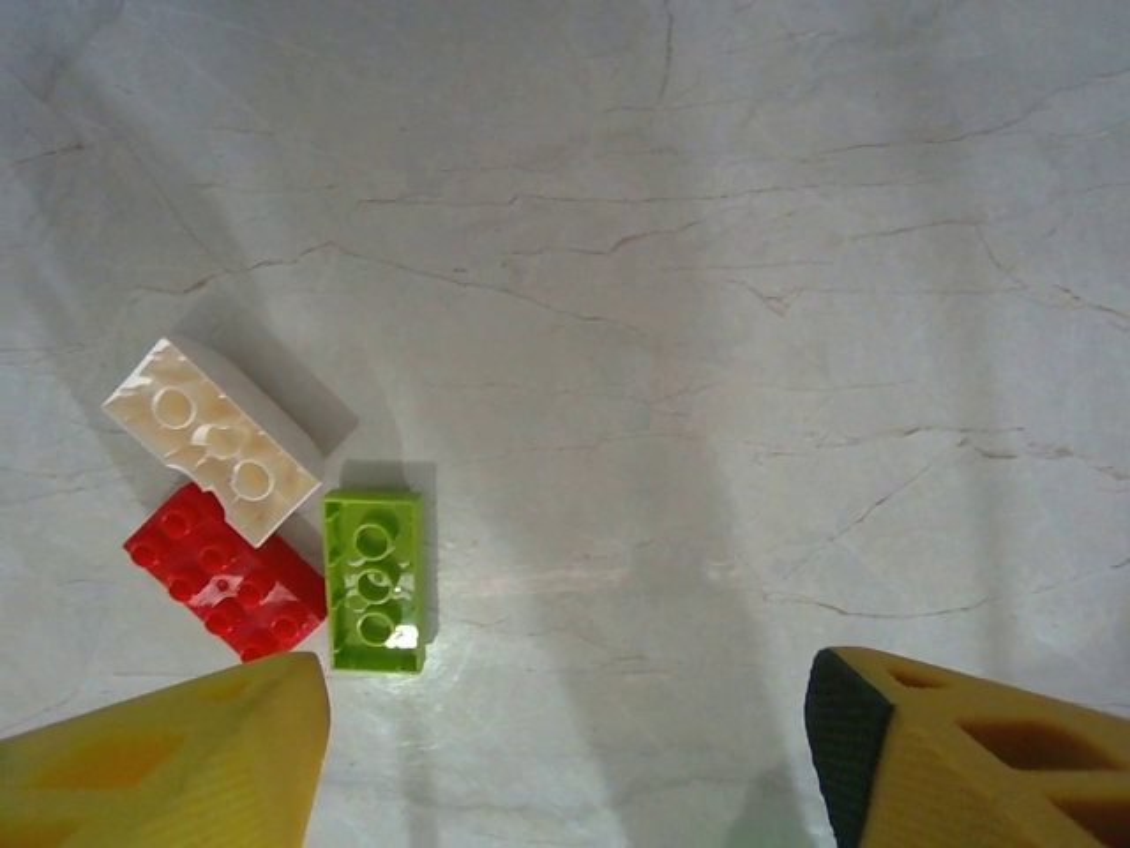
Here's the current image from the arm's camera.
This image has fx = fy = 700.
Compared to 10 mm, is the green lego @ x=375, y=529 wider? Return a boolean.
true
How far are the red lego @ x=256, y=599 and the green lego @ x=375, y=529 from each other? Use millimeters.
43 mm
